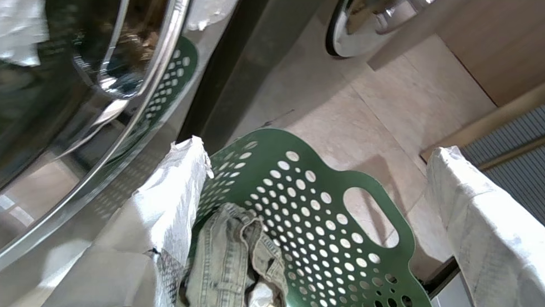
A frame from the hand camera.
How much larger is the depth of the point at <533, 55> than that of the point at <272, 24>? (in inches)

Close to 32.6in.

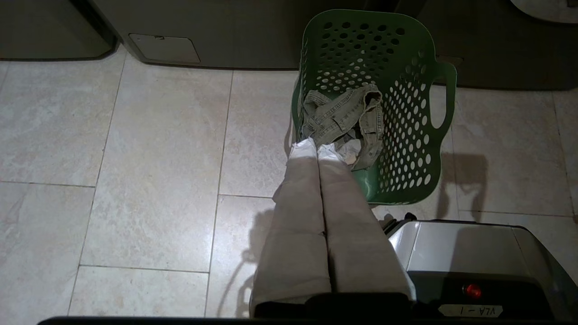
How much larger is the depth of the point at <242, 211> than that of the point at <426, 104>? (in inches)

Close to 8.7in.

